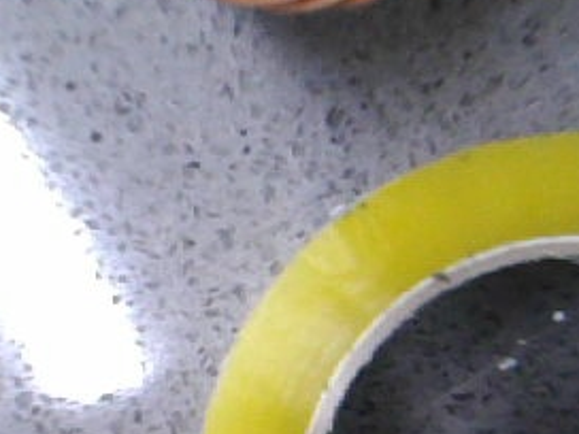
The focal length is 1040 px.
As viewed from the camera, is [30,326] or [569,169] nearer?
[569,169]

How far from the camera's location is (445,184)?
14.8cm

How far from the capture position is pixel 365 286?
0.148 m

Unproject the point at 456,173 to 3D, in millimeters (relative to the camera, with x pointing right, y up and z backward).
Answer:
(24, 6, -148)

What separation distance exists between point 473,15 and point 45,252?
3.62 inches

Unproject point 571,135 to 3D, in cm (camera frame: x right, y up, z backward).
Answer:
(4.0, 1.2, -14.9)

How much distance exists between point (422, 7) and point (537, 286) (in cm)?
5.7

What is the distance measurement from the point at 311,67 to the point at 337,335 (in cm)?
6.7

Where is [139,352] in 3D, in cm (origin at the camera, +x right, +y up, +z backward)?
(-2.8, -2.6, -19.6)

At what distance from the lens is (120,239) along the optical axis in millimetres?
196

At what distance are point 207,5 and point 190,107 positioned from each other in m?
0.019

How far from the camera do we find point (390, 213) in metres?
0.148

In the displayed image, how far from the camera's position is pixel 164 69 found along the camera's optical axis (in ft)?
0.644

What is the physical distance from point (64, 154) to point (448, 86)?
73mm

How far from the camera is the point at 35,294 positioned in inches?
7.72

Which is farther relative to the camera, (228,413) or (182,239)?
(182,239)

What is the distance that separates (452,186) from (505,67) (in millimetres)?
58

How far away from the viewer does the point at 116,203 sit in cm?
19.6

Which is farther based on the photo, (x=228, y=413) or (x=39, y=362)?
(x=39, y=362)

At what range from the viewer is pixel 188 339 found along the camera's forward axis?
0.644 ft

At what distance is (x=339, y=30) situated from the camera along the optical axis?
0.646 feet
